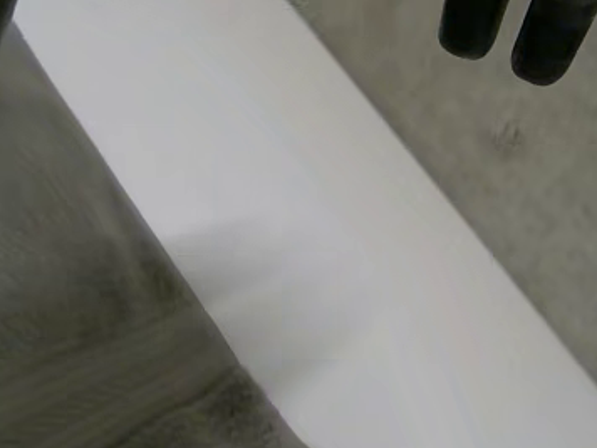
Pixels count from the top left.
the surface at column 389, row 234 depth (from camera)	0.512 metres.
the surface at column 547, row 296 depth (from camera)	0.574 metres.
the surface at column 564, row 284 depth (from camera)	0.565 metres.
